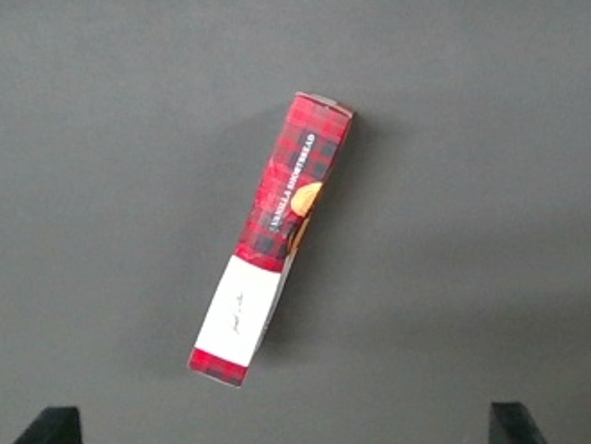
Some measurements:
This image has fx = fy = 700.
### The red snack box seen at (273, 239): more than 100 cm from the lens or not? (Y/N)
N

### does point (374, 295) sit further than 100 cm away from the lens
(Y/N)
N

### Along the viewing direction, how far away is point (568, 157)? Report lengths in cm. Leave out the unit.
53

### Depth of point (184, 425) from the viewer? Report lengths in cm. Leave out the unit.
60

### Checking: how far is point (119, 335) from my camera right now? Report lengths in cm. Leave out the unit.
59

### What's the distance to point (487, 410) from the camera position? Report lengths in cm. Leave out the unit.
60

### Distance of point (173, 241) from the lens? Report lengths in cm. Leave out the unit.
57

